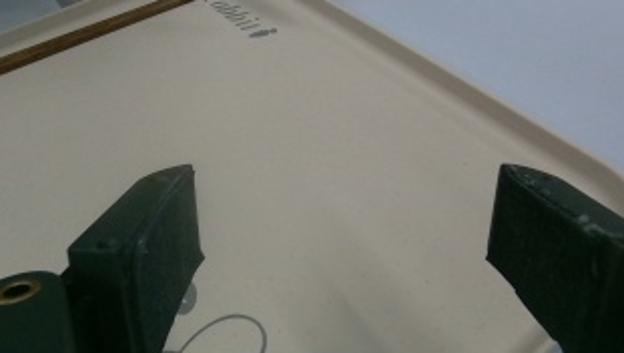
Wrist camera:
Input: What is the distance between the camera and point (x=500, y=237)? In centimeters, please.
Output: 9.8 centimeters.
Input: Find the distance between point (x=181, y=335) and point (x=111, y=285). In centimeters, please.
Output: 11.4 centimeters.
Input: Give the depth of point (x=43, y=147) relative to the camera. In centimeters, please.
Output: 25.4 centimeters.
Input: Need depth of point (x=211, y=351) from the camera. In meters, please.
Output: 0.166 meters.
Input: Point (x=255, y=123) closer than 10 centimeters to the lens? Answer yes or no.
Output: No.
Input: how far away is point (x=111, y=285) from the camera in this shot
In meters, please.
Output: 0.068 meters.
